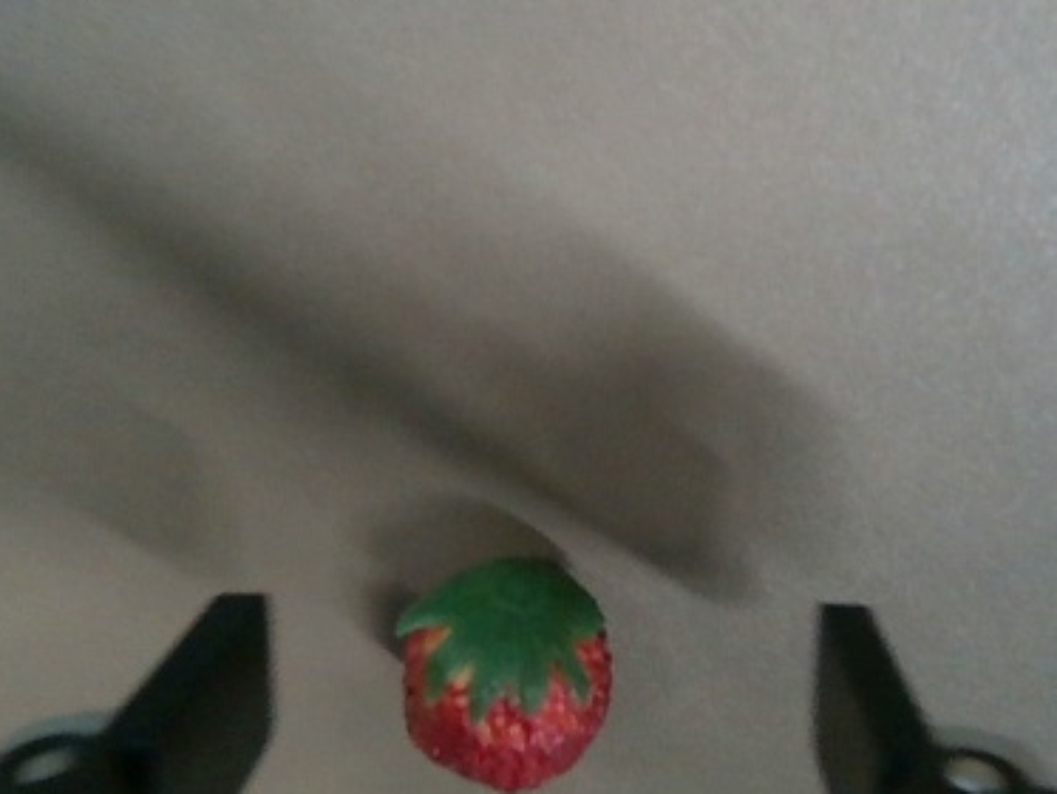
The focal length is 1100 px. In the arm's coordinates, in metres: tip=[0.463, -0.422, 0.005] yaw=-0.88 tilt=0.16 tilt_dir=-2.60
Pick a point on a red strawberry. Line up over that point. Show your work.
Red strawberry: pixel (505, 650)
Going straight down, the gripper lands at: (543, 680)
Offset right in the picture ≈ -0.005 m
Offset up in the picture ≈ 0.012 m
Picture right, in the arm's axes = (cos(yaw), sin(yaw)) = (cos(-0.88), sin(-0.88)) = (0.637, -0.771)
Picture up, in the arm's axes = (-sin(yaw), cos(yaw)) = (0.771, 0.637)
Move = offset right × picture right + offset up × picture up = -0.005 × (0.637, -0.771) + 0.012 × (0.771, 0.637) = (0.006, 0.011) m
Goal = tip + move = (0.463, -0.422) + (0.006, 0.011) = (0.469, -0.411) m
Length of the move = √(0.006² + 0.011²) = 0.013 m
Lined up before the move (within 0.02 m)? 0.013 < 0.02, so yes
